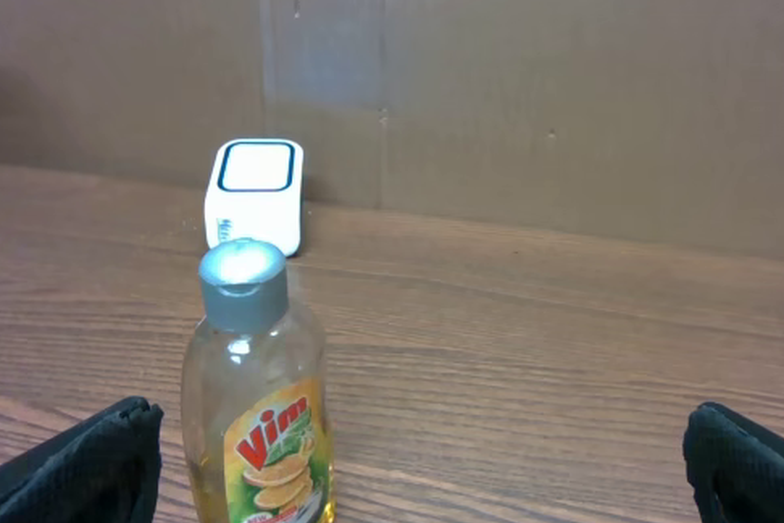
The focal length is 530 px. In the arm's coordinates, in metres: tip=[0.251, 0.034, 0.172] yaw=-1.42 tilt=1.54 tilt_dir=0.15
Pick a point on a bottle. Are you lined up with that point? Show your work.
Bottle: pixel (255, 423)
Going straight down, the gripper lands: below the image
Offset right in the image ≈ -0.066 m
Offset up in the image ≈ 0.081 m
Image right, in the arm's axes = (cos(yaw), sin(yaw)) = (cos(-1.42), sin(-1.42)) = (0.150, -0.989)
Image up, in the arm's axes = (-sin(yaw), cos(yaw)) = (0.989, 0.150)
Move = offset right × image right + offset up × image up = -0.066 × (0.150, -0.989) + 0.081 × (0.989, 0.150) = (0.070, 0.077) m
Goal = tip + move = (0.251, 0.034) + (0.070, 0.077) = (0.321, 0.111) m
Distance to move = √(0.070² + 0.077²) = 0.104 m
Lined up (within 0.02 m)? 0.104 ≥ 0.02, so no
